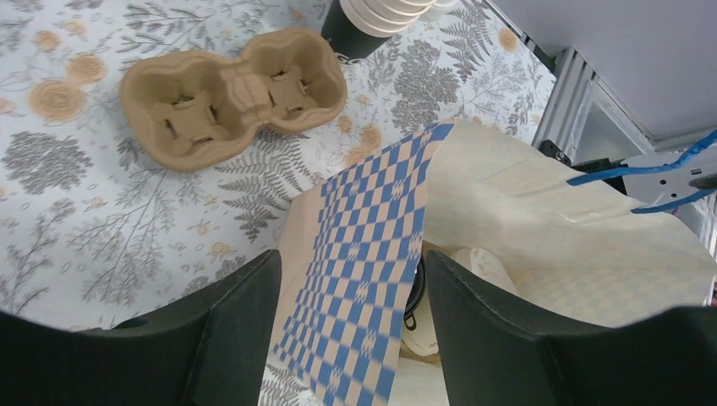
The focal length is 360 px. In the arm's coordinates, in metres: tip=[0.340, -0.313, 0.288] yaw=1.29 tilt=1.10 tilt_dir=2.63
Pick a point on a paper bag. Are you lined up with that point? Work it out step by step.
Paper bag: at (363, 280)
Where the gripper would land if lowered vertically: (252, 264)
Gap right in the picture ≈ 0.025 m
Gap up in the picture ≈ -0.012 m
Picture right, in the arm's axes = (cos(yaw), sin(yaw)) = (cos(1.29), sin(1.29)) = (0.277, 0.961)
Picture up, in the arm's axes = (-sin(yaw), cos(yaw)) = (-0.961, 0.277)
Move = gap right × picture right + gap up × picture up = 0.025 × (0.277, 0.961) + (-0.012) × (-0.961, 0.277) = (0.018, 0.021) m
Goal = tip + move = (0.340, -0.313) + (0.018, 0.021) = (0.358, -0.292) m
Length of the move = √(0.018² + 0.021²) = 0.028 m
Lined up (within 0.02 m)? 0.028 ≥ 0.02, so no
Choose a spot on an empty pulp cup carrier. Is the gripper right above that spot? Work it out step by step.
Empty pulp cup carrier: at (232, 93)
Where the gripper would land if lowered vertically: (252, 264)
Gap right in the picture ≈ -0.037 m
Gap up in the picture ≈ 0.162 m
Picture right, in the arm's axes = (cos(yaw), sin(yaw)) = (cos(1.29), sin(1.29)) = (0.277, 0.961)
Picture up, in the arm's axes = (-sin(yaw), cos(yaw)) = (-0.961, 0.277)
Move = gap right × picture right + gap up × picture up = -0.037 × (0.277, 0.961) + 0.162 × (-0.961, 0.277) = (-0.166, 0.009) m
Goal = tip + move = (0.340, -0.313) + (-0.166, 0.009) = (0.174, -0.304) m
Length of the move = √((-0.166)² + 0.009²) = 0.166 m
Lined up (within 0.02 m)? 0.166 ≥ 0.02, so no
